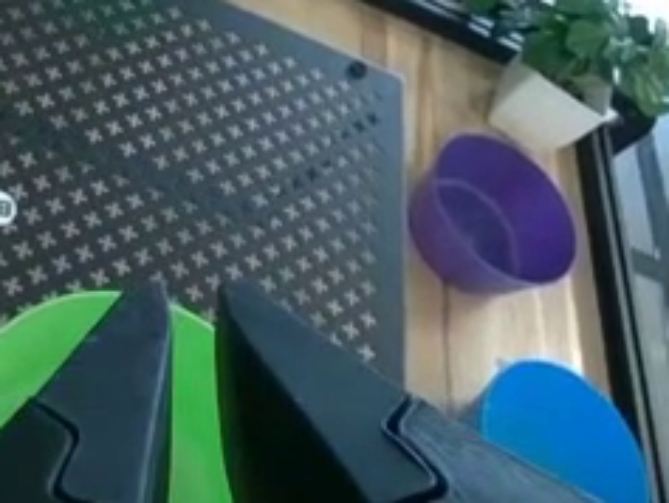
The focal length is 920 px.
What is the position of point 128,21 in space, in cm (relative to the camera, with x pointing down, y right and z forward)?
(-10.7, -9.5, 41.5)

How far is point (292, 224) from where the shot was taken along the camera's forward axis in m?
0.414

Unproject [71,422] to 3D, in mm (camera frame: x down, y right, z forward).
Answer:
(13, -20, 70)

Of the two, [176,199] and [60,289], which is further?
[176,199]

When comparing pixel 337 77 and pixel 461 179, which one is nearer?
pixel 337 77

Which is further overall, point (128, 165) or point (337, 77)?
point (337, 77)

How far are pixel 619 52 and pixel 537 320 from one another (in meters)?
0.197

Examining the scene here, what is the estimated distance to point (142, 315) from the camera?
0.095 metres

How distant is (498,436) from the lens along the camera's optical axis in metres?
0.630

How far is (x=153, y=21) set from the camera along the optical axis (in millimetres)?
424

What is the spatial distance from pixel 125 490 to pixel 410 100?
702mm

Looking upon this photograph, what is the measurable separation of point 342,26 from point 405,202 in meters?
0.329

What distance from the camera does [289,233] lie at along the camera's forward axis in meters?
0.411

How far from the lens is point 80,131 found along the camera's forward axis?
1.222ft

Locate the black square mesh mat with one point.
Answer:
(159, 154)

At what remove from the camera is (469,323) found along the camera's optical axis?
66.8 centimetres

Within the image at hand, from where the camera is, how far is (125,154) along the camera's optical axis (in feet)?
1.248

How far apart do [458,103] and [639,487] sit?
0.317 m
